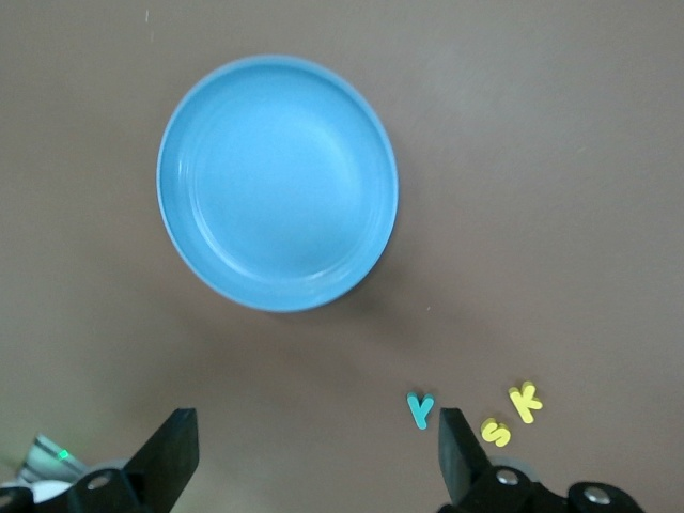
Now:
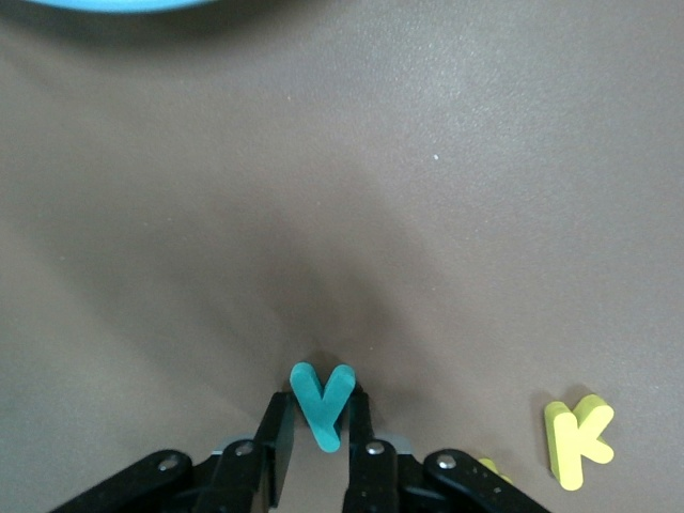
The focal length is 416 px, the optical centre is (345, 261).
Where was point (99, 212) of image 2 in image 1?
[311, 357]
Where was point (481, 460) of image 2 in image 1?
[488, 418]
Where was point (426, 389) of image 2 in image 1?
[455, 394]
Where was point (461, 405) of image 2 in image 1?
[472, 397]
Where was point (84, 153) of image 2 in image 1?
[302, 339]
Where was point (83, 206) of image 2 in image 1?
[305, 357]
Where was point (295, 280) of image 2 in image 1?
[390, 364]
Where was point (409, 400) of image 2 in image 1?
[449, 400]
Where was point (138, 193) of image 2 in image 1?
[324, 348]
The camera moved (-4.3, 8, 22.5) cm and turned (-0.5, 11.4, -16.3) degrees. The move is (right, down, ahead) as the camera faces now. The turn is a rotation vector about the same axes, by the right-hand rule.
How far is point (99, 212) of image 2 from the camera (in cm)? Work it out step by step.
Match in image 1: (311, 357)
Lens distortion: small
Corrected for the turn = (311, 357) rotated by (0.5, -11.4, 16.3) degrees = (200, 331)
Parallax in y = 331 - 212 = 119 px
Pixels from centre = 331 - 261 = 70 px
Depth = (focal length * move down - pixels from centre * move ahead) / parallax = (416 * 8 - 70 * 22.5) / 119 = (3328 - 1575) / 119 = 1753 / 119 = 14.7 cm
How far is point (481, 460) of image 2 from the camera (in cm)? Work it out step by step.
Match in image 1: (488, 418)
Lens distortion: small
Corrected for the turn = (488, 418) rotated by (0.5, -11.4, 16.3) degrees = (355, 429)
Parallax in x = 355 - 481 = -126 px
Pixels from centre = 355 - 345 = 10 px
Depth = (focal length * move right - pixels from centre * move ahead) / parallax = (416 * (-4.3) - 10 * 22.5) / (-126) = (-1788.8 - 225) / (-126) = -2013.8 / (-126) = 16.0 cm
